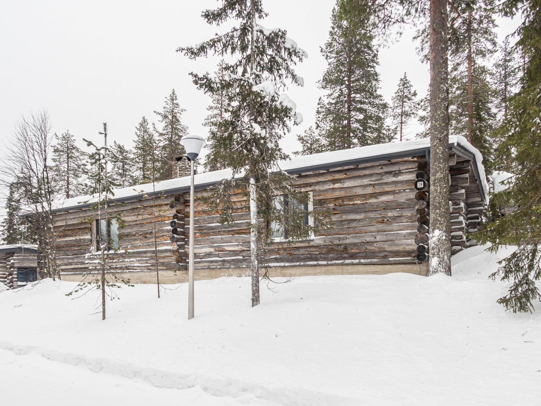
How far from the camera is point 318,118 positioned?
22.0 meters

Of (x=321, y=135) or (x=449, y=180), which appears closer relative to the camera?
(x=449, y=180)

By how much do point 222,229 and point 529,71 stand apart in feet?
30.6

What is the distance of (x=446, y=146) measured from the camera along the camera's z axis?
7.61 meters

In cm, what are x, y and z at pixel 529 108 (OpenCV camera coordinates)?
(426, -155, 525)

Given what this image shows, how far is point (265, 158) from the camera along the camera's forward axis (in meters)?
7.11

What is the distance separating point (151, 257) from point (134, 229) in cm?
152

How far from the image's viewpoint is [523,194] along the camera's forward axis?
18.1 feet

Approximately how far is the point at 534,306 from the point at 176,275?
1049 cm

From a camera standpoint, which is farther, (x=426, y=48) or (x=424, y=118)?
(x=424, y=118)

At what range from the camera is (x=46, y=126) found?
1301 centimetres

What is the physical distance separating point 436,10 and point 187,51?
20.3 feet

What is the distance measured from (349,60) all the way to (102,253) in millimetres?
19153

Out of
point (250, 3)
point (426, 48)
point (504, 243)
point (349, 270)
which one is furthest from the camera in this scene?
point (426, 48)

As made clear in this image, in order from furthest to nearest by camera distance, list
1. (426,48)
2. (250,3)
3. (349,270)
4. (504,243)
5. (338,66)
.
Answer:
1. (338,66)
2. (426,48)
3. (349,270)
4. (250,3)
5. (504,243)

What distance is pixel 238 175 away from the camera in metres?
11.0

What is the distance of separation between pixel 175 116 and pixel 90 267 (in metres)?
17.9

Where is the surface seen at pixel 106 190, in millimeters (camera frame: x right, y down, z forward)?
(-4064, -318, 7938)

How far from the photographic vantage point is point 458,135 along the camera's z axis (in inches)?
314

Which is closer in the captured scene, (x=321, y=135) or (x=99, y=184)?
(x=99, y=184)

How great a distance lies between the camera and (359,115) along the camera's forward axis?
70.1 feet

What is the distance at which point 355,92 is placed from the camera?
20.8 m

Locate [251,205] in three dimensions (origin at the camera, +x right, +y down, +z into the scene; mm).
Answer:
(-429, 57, 7258)
